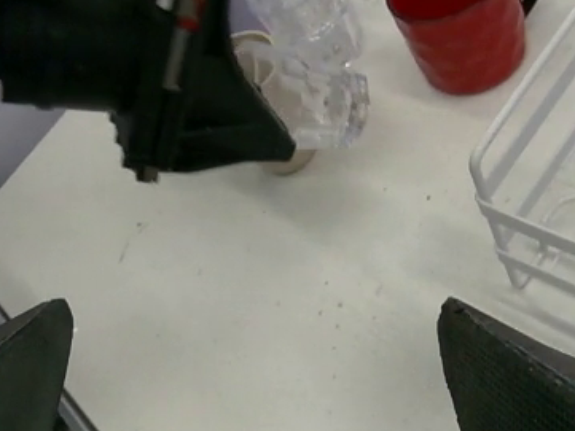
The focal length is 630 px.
Taking x to grow rightward, would the offset dx = x_object - x_centre for the red mug be positive or negative?
A) negative B) positive
Answer: B)
Were the red mug exchanged with an item placed at the very middle of the picture, in which direction, left or right, would the item be carried?
A) left B) right
Answer: B)
